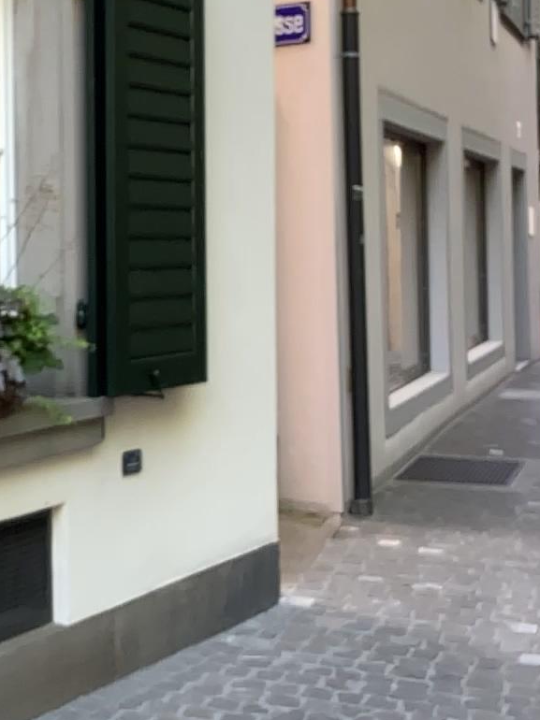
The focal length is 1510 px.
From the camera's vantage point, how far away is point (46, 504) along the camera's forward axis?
4.49 m

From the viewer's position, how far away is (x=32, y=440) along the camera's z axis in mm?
4221

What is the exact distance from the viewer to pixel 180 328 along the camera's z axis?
192 inches

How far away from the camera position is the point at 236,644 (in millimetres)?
5102

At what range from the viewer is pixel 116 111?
4.54 m

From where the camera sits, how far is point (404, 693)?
15.6 ft

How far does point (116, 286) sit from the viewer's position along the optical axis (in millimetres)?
4571

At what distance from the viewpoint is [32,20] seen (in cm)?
447

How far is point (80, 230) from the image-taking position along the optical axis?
14.8 ft
